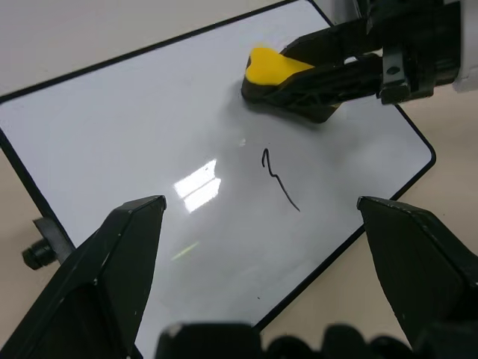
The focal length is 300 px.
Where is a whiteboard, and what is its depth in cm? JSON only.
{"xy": [222, 235], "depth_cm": 19.5}
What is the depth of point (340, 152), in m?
0.240
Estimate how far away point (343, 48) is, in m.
0.192
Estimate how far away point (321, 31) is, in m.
0.191
